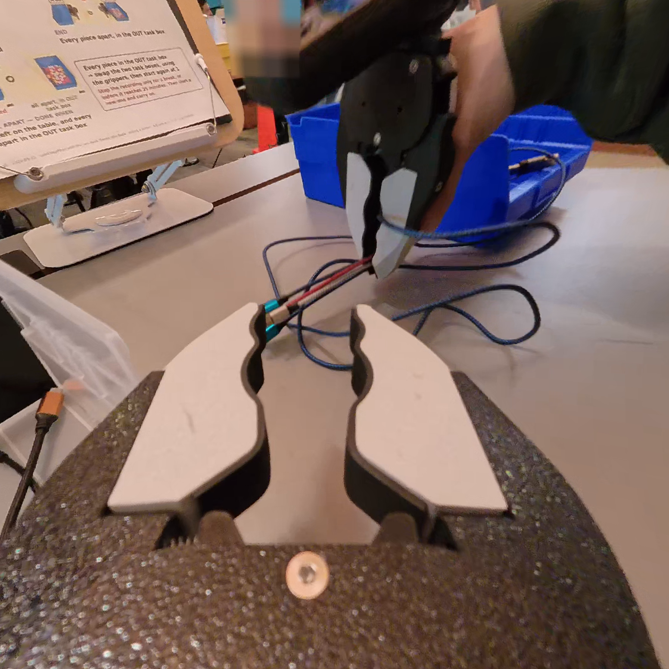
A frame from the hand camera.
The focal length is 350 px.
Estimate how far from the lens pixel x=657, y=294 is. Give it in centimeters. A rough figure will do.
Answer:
Roughly 29 cm.
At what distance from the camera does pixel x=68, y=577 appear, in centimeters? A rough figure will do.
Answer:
Roughly 5 cm.
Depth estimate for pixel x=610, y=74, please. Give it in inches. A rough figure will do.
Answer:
Roughly 8 in.
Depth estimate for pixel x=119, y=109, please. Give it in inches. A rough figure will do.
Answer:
Roughly 13 in.
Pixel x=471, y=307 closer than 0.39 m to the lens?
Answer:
Yes.
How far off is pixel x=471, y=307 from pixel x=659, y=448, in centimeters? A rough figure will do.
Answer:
Roughly 14 cm.
